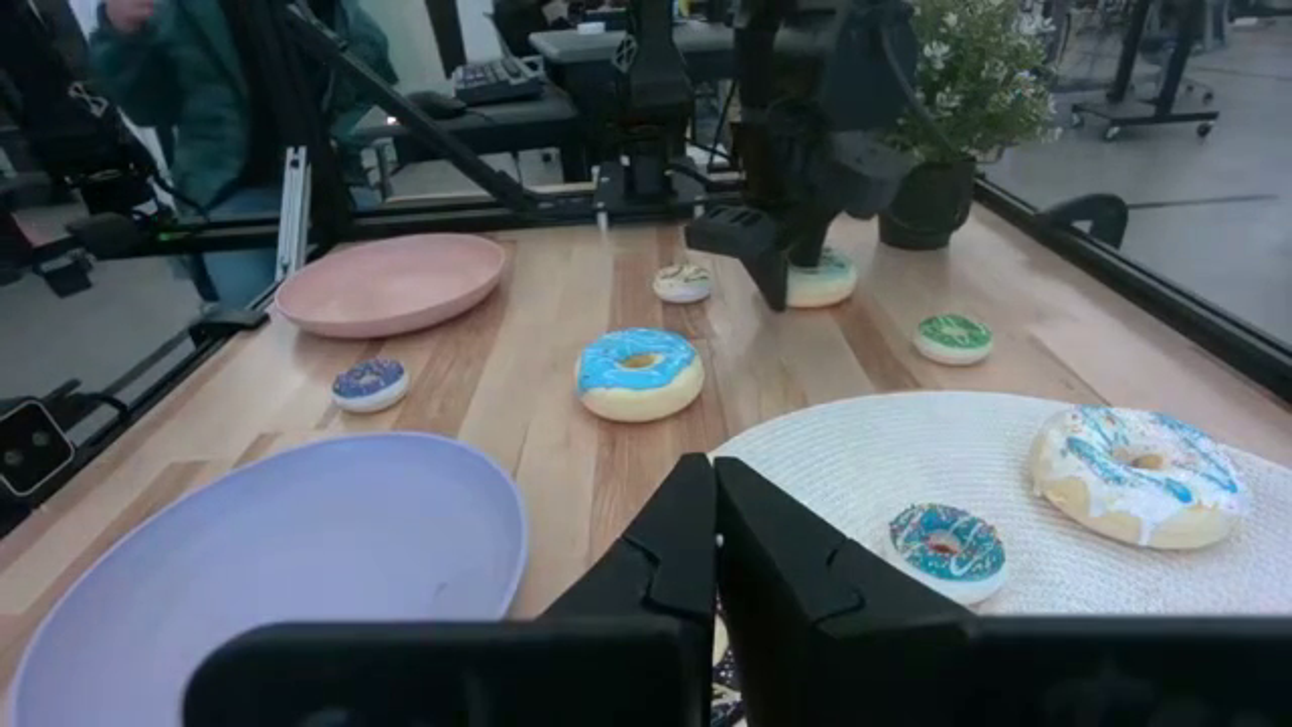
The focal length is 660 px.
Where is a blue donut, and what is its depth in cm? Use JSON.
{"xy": [634, 360], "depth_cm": 42.6}
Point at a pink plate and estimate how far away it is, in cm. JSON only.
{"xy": [388, 285], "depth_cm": 61.8}
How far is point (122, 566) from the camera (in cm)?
29.9
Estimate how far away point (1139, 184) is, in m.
3.188
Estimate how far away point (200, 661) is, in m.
0.272
